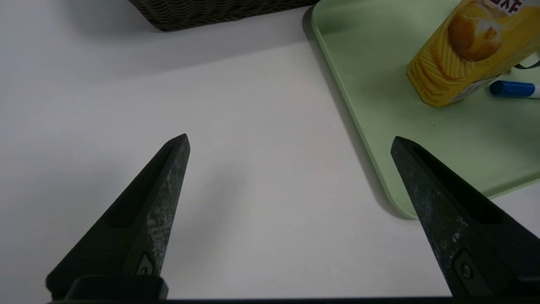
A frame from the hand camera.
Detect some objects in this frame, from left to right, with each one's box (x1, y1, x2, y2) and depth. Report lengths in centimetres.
- green tray: [312, 0, 540, 218], 31.5 cm
- yellow food box: [407, 0, 540, 107], 21.8 cm
- blue marker: [489, 81, 540, 98], 29.4 cm

